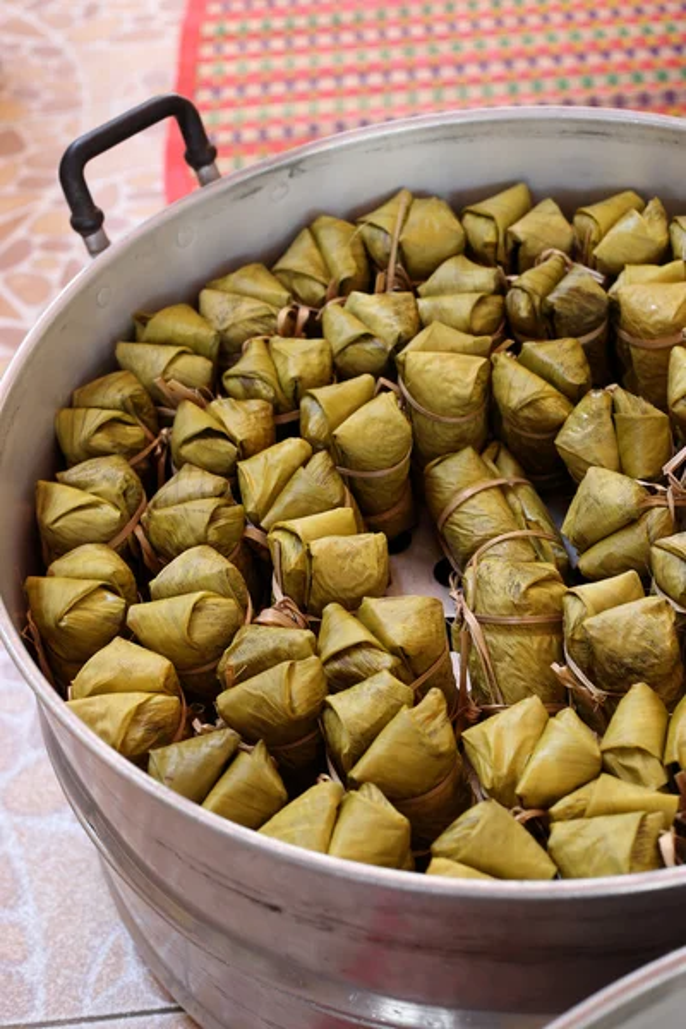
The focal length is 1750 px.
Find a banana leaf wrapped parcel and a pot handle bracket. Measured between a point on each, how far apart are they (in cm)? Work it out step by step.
Banana leaf wrapped parcel: at (417, 767), depth ~ 88.8 cm
Pot handle bracket: at (120, 134), depth ~ 105.2 cm
Difference across the image ~ 39.7 cm
Depth difference = 105.2 - 88.8 = 16.4 cm
Straight-line distance = sqrt(difference across the image**2 + depth difference**2) = sqrt(39.7**2 + 16.4**2) = 43.0 cm
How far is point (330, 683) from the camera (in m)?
0.943
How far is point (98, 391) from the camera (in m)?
1.073
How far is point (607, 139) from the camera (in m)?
1.137
